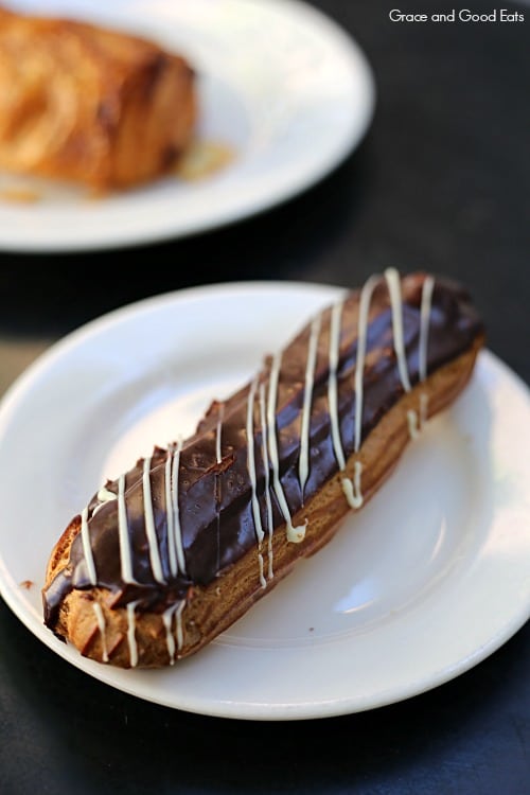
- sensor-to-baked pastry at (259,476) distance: 39.8 cm.
